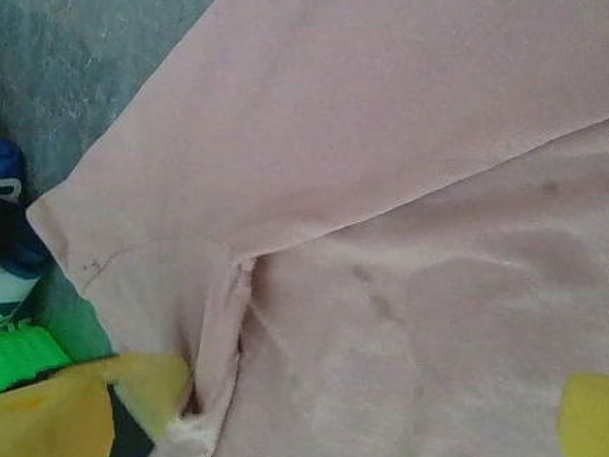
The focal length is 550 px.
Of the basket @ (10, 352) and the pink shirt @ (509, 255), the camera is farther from the basket.
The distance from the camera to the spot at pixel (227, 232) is 28 cm.
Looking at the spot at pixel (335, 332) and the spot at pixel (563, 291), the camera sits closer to the spot at pixel (563, 291).
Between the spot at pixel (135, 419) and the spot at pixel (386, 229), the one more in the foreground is the spot at pixel (386, 229).
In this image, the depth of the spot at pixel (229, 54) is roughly 24 cm.
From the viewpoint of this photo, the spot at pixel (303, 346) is 27 cm away.
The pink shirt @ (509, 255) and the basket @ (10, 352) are 51 cm apart.
